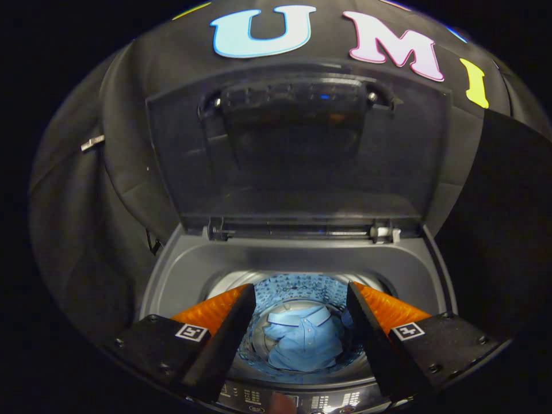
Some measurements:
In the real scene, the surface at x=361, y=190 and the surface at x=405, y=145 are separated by 7.9 centimetres, point to point.
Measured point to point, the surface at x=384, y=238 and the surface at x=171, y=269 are 28.0 centimetres apart.
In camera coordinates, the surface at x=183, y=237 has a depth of 25.1 centimetres.
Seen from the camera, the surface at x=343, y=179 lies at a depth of 19.1 centimetres.
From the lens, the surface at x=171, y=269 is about 20.5 centimetres away.
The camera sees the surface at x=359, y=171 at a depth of 18.2 centimetres.
